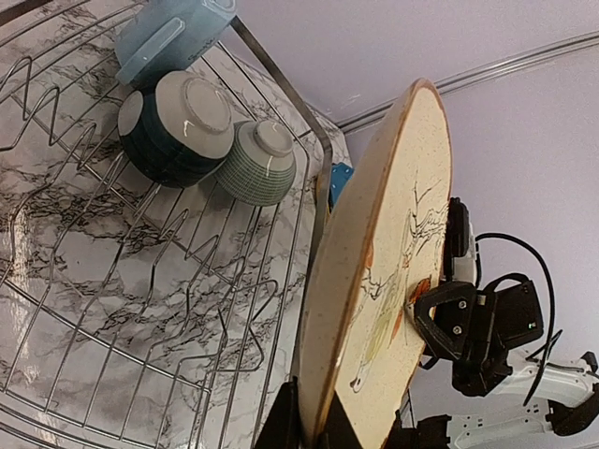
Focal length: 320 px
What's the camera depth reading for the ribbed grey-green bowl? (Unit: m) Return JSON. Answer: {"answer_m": 0.319}
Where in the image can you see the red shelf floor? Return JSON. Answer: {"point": null}
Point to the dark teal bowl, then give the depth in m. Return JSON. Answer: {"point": [173, 126], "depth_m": 0.223}
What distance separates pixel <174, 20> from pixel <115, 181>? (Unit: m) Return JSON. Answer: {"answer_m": 0.152}
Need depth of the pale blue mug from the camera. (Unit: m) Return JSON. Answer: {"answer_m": 0.212}
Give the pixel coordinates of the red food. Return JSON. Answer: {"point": null}
